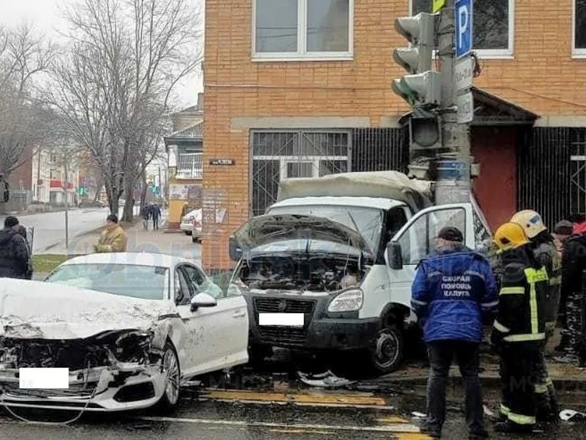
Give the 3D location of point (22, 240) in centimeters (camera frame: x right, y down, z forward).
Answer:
(-399, 30, 1267)

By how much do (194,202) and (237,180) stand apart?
32506 mm

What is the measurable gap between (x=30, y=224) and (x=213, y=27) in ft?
113

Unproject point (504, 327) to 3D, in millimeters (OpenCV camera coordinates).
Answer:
(1743, 882, 7066)

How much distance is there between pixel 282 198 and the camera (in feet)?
40.4

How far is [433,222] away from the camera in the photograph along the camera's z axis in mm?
10227

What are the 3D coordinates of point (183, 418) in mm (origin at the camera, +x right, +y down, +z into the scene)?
(-940, 1701, 7356)

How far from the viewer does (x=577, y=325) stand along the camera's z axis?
9.95m

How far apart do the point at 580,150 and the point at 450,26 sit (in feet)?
21.3

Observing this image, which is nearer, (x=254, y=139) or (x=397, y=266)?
(x=397, y=266)

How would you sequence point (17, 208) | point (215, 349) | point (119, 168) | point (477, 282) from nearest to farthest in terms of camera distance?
1. point (477, 282)
2. point (215, 349)
3. point (119, 168)
4. point (17, 208)

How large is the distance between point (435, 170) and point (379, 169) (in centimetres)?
541

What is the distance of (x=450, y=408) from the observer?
8.13 metres

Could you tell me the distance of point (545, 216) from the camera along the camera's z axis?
15174 millimetres

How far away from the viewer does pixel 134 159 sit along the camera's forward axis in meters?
33.8

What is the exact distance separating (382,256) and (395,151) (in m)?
5.82

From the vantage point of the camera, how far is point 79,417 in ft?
23.3

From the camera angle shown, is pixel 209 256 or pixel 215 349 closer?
pixel 215 349

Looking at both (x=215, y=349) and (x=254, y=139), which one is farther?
(x=254, y=139)

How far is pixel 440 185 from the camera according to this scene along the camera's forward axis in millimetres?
10000

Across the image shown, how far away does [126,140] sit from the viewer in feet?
103

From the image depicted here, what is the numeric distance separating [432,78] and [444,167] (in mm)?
1059

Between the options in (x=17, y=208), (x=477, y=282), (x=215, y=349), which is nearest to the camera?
(x=477, y=282)
